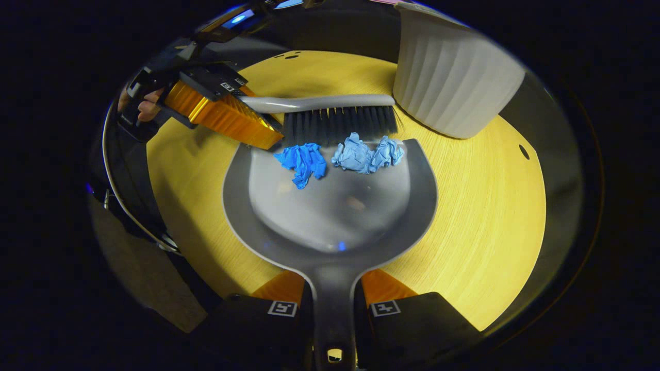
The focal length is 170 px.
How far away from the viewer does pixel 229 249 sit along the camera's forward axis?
0.522 ft

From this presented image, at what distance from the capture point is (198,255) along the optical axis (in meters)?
0.16

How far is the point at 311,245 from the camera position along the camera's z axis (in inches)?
5.71

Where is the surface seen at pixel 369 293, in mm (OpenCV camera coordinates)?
(24, 73, 82)

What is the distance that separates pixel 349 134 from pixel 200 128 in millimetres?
341

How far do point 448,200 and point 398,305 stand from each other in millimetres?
153

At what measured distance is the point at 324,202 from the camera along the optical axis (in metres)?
0.16

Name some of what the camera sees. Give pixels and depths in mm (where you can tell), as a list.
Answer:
- grey dustpan (330, 216): 158 mm
- white ribbed garbage bin (454, 87)
- broom (330, 110): 162 mm
- yellow wooden desktop (490, 206)

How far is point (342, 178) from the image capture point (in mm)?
171

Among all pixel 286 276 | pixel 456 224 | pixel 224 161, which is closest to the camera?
pixel 286 276

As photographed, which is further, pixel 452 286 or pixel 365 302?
pixel 452 286

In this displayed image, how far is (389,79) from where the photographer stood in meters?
0.27

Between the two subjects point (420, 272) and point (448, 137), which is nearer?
point (420, 272)

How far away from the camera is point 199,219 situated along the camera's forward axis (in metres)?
0.18

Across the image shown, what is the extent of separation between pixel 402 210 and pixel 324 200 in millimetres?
79

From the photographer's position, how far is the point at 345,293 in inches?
3.50

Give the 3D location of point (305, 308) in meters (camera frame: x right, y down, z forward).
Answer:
(-0.014, 0.075, 0.069)

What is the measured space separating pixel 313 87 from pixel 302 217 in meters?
0.28
